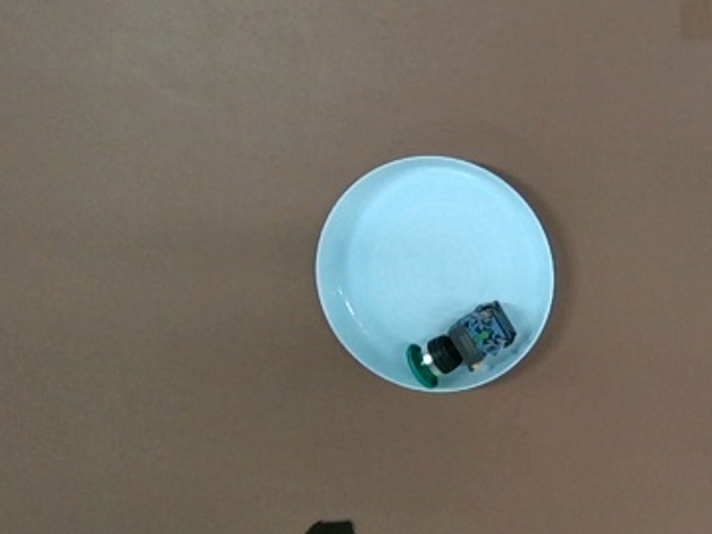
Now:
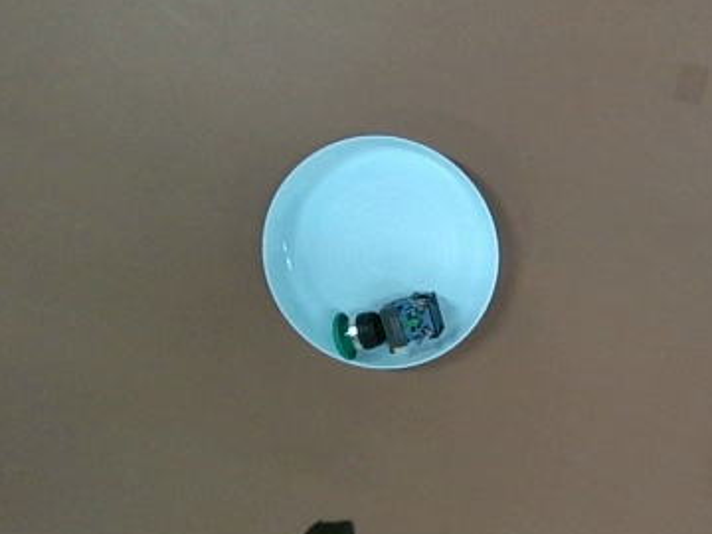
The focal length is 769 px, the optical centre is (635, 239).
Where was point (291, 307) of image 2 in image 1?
[363, 350]
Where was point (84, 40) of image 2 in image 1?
[102, 146]
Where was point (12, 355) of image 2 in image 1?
[123, 463]
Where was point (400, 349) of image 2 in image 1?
[478, 364]
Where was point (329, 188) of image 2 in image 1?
[368, 225]
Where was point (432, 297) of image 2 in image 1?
[495, 306]
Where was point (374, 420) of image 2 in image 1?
[473, 441]
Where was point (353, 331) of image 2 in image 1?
[428, 359]
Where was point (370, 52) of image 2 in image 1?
[370, 79]
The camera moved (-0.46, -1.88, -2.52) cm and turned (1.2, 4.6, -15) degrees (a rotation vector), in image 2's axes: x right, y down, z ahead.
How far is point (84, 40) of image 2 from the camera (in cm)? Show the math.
Same point in image 1: (102, 146)
Lens distortion: too large to triangulate
Depth: about 59.8 cm
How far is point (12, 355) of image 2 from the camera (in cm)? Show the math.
Same point in image 1: (123, 463)
Lens distortion: small
With the camera's turn undone = (123, 463) rotated by (-1.2, -4.6, 15) degrees = (-20, 337)
Disparity in x = -20 - 12 = -32 px
Pixels from centre = -20 - 635 = -655 px
Depth = (focal length * move right - pixels from centre * move ahead) / disparity = (769 * (-0.46) - (-655) * (-2.52)) / (-32) = (-353.74 - 1650.6) / (-32) = -2004.34 / (-32) = 62.6 cm
